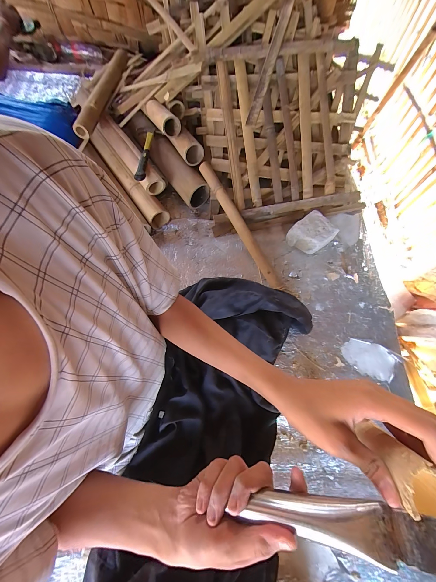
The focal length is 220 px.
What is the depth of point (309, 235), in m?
0.753
